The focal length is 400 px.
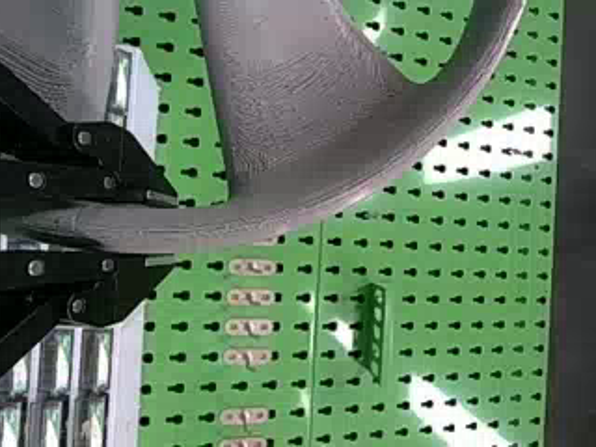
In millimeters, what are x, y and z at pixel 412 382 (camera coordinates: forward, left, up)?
(718, -211, -293)

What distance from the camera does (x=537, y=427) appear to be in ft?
2.481

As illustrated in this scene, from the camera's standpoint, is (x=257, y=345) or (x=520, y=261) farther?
(x=520, y=261)

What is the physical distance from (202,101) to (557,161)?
0.763 meters

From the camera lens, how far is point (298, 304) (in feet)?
2.251

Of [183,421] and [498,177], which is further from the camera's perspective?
[498,177]

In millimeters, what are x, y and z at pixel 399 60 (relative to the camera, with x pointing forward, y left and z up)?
(731, -189, 302)

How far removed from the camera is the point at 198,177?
0.664 metres

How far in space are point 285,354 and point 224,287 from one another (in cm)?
15.4

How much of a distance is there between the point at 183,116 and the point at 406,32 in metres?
0.427

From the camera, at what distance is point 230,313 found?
26.33 inches

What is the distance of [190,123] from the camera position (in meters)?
0.664

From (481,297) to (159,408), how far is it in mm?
598

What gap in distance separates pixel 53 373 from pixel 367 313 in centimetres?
45.0

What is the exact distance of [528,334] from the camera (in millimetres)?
758

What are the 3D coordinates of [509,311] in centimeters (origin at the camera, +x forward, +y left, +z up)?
(75.2, -41.6, -17.5)

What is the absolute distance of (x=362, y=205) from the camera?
0.705 meters

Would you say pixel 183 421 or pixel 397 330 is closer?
pixel 183 421

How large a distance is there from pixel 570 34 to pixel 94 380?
1120 mm

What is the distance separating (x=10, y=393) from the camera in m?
0.474

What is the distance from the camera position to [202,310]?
663 millimetres
